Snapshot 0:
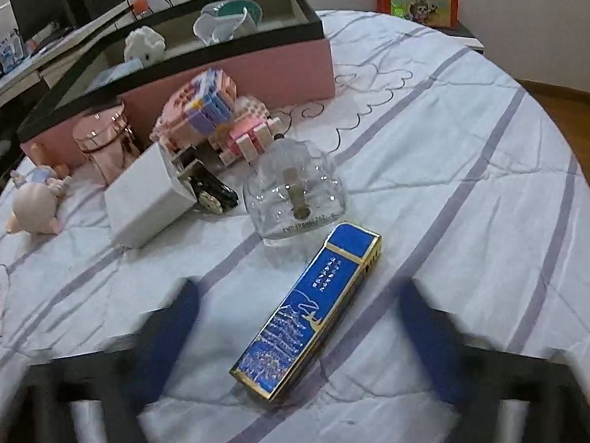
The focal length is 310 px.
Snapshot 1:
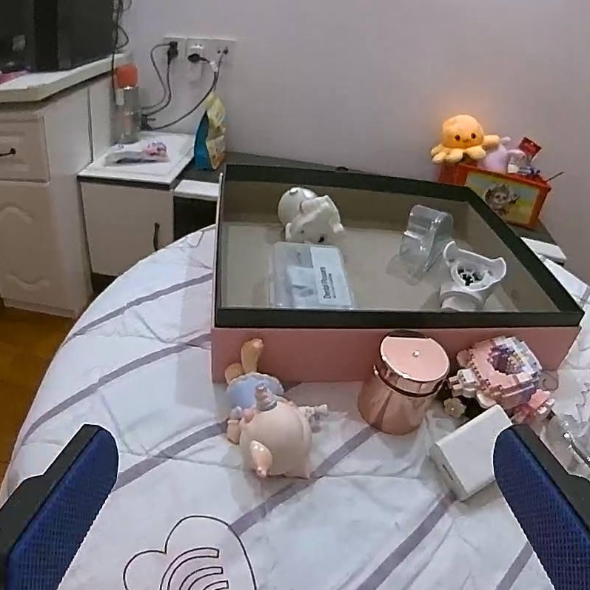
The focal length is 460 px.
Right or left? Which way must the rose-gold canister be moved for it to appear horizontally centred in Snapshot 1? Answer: Left.
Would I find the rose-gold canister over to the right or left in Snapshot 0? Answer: Left.
